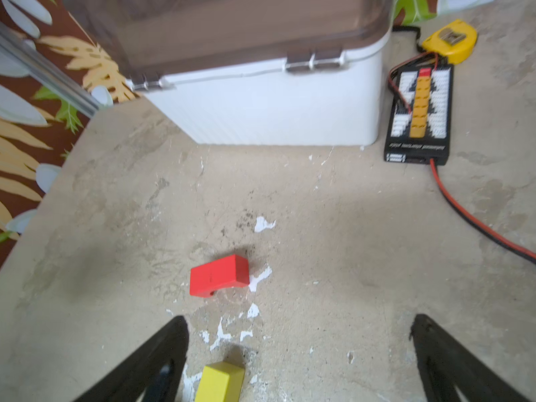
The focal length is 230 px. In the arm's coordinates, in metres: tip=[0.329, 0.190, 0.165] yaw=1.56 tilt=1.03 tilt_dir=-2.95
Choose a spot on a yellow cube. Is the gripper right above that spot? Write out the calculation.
Yellow cube: pixel (222, 377)
Spot straight below the gripper: (347, 333)
Error right in the picture ≈ -0.115 m
Error up in the picture ≈ -0.032 m
Picture right, in the arm's axes = (cos(yaw), sin(yaw)) = (cos(1.56), sin(1.56)) = (0.011, 1.000)
Picture up, in the arm's axes = (-sin(yaw), cos(yaw)) = (-1.000, 0.011)
Move = error right × picture right + error up × picture up = -0.115 × (0.011, 1.000) + (-0.032) × (-1.000, 0.011) = (0.031, -0.115) m
New position = tip + move = (0.329, 0.190) + (0.031, -0.115) = (0.360, 0.075) m
Distance to move = √(0.031² + (-0.115)²) = 0.119 m
Lined up (within 0.02 m)? 0.119 ≥ 0.02, so no
